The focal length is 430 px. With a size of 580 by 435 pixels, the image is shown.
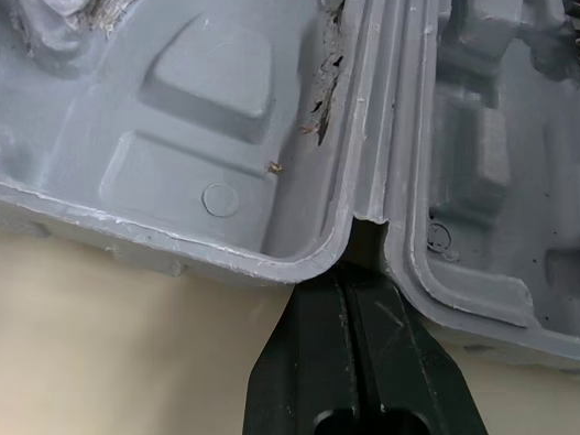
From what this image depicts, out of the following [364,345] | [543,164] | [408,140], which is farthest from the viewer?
[543,164]

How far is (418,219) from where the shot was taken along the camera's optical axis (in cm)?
8.2

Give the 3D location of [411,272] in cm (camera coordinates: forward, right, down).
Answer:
(7.9, 2.2, 1.0)

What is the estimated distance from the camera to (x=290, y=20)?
4.97 inches

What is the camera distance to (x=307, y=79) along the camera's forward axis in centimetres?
11.5

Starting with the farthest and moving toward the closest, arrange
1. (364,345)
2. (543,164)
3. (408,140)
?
1. (543,164)
2. (408,140)
3. (364,345)

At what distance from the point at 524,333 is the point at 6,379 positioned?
100 mm

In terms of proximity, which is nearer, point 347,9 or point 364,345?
point 364,345

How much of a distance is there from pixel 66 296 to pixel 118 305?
0.035 ft

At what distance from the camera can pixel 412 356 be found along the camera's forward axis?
0.062 m

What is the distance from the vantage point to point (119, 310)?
0.093m

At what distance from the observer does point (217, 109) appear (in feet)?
0.349

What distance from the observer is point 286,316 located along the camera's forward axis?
69 mm

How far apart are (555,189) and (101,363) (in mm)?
122

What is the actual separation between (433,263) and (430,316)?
0.036 ft

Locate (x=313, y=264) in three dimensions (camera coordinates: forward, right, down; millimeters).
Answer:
(73, 4, 8)

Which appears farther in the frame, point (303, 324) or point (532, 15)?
point (532, 15)

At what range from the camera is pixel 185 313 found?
3.74 inches

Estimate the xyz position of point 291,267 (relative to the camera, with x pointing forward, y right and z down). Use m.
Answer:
(0.073, 0.000, 0.008)

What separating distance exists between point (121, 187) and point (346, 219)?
50 millimetres

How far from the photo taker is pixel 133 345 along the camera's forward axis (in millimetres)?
91

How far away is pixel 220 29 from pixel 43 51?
0.043m

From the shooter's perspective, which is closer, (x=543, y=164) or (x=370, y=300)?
(x=370, y=300)
